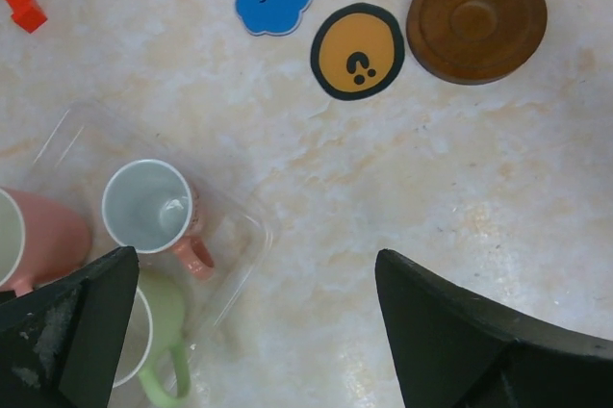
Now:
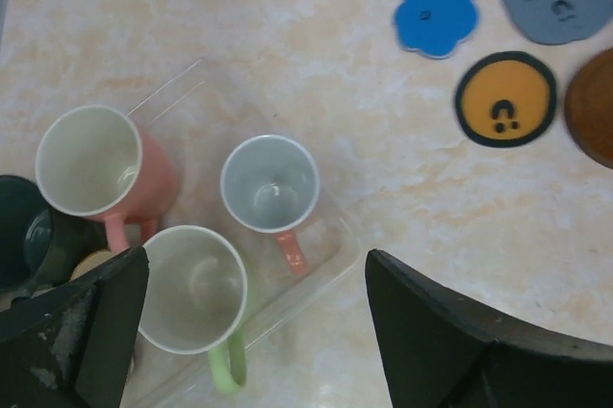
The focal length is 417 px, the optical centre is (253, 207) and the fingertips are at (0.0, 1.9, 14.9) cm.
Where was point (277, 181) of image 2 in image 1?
[174, 195]
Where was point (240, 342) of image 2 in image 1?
[182, 354]
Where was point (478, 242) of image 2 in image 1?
[371, 190]
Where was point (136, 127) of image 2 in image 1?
[11, 195]
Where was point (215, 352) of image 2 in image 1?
[145, 376]
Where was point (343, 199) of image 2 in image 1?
[239, 193]
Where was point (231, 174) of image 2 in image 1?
[112, 208]
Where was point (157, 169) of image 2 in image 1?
[52, 225]
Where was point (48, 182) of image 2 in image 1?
out of view
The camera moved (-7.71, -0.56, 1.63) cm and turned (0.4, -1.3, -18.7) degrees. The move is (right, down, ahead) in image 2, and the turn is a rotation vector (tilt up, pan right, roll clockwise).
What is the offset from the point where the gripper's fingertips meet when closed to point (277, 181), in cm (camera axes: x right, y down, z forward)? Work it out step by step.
Same point in image 1: (174, 195)
Lens distortion: small
Corrected for the turn = (174, 195) rotated by (-0.4, 1.3, 18.7) degrees = (191, 175)
Shift in x = 191 − 277 = -86 px
Pixels from centre = 191 − 253 = -62 px
Depth = (focal length × move right − pixels from centre × move ahead) ÷ shift = (417 × (-7.71) − (-62) × 1.63) ÷ (-86) = (-3215.07 − (-101.06)) ÷ (-86) = -3114.01 ÷ (-86) = 36.2 cm
Right of the camera = (x − centre x) × depth ÷ focal length = (277 − 253) × 36.2 ÷ 417 = 2.1 cm
Down from the camera = (y − centre y) × depth ÷ focal length = (181 − 207) × 36.2 ÷ 417 = -2.3 cm
Offset = (right, down, depth) − fingertips = (2.1, -2.3, 36.2) − (0.0, 1.9, 14.9) = (2.1, -4.2, 21.3) cm
Between the fingers? no
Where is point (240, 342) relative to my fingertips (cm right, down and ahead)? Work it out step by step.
Same point in image 1: (182, 354)
Lens distortion: small
Corrected for the turn = (182, 354) rotated by (-0.4, 1.3, 18.7) degrees = (148, 328)
Shift in x = 148 − 240 = -92 px
Pixels from centre = 148 − 253 = -105 px
Depth = (focal length × move right − pixels from centre × move ahead) ÷ shift = (417 × (-7.71) − (-105) × 1.63) ÷ (-92) = (-3215.07 − (-171.15)) ÷ (-92) = -3043.92 ÷ (-92) = 33.1 cm
Right of the camera = (x − centre x) × depth ÷ focal length = (240 − 253) × 33.1 ÷ 417 = -1.0 cm
Down from the camera = (y − centre y) × depth ÷ focal length = (342 − 207) × 33.1 ÷ 417 = 10.7 cm
Offset = (right, down, depth) − fingertips = (-1.0, 10.7, 33.1) − (0.0, 1.9, 14.9) = (-1.0, 8.8, 18.2) cm
Between the fingers? no
